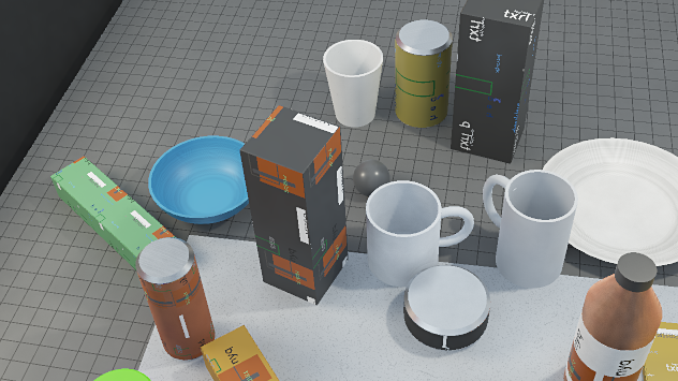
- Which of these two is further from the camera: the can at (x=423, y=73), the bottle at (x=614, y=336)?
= can
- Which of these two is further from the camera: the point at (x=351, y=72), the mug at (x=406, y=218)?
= point at (x=351, y=72)
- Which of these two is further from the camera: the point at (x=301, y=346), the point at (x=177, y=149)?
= point at (x=177, y=149)
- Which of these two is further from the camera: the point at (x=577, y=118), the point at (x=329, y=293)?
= point at (x=577, y=118)
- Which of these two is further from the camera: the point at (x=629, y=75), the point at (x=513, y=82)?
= point at (x=629, y=75)
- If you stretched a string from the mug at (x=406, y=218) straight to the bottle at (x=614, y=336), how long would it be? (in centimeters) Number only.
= 28.5
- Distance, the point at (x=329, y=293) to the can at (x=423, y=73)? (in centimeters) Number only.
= 28.4
